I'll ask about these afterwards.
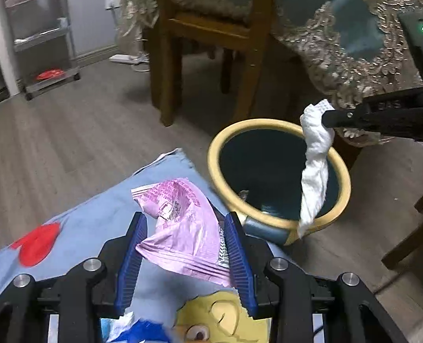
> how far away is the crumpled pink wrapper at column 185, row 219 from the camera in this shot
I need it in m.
0.111 meters
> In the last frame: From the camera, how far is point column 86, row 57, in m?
1.261 meters
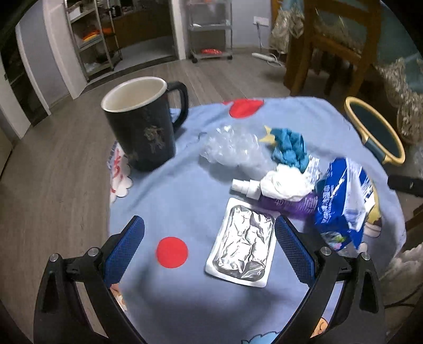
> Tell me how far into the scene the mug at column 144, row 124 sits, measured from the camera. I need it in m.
0.160 meters
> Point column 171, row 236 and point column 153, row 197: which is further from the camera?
point column 153, row 197
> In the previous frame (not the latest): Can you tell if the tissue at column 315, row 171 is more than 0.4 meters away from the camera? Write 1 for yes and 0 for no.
0
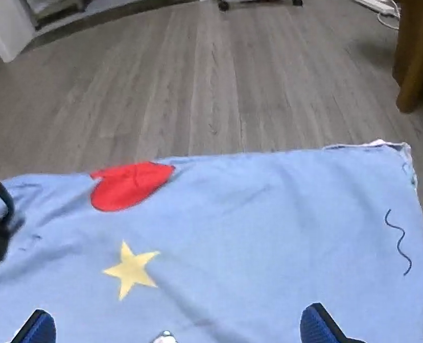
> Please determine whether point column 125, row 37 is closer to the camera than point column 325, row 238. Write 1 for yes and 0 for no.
0
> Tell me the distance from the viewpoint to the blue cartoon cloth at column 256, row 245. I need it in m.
0.248 meters
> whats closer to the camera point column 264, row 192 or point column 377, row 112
point column 264, row 192
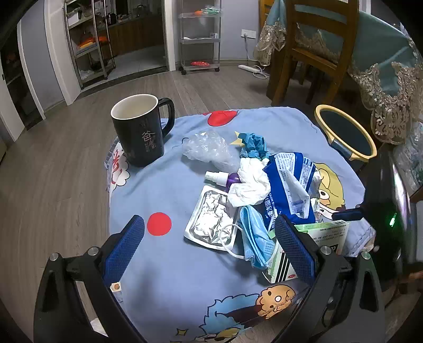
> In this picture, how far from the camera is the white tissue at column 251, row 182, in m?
0.228 meters
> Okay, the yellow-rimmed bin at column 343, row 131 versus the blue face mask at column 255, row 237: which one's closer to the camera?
the blue face mask
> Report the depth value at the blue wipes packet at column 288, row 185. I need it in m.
0.214 meters
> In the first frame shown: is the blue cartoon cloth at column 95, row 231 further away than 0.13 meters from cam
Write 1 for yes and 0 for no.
1
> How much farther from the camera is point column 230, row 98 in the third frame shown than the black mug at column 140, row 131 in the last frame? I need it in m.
0.548 meters
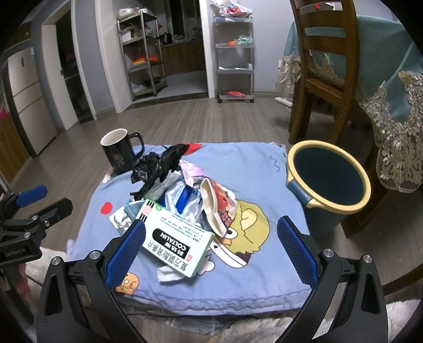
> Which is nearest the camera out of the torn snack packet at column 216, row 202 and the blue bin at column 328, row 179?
the torn snack packet
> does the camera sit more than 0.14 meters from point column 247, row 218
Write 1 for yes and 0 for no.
1
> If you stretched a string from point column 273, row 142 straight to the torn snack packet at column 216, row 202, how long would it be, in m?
0.760 meters
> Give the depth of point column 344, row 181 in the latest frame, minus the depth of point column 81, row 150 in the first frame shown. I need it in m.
-0.369 meters
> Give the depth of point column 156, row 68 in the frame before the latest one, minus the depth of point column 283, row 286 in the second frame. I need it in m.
1.257 meters
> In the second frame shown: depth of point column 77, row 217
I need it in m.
0.432 meters
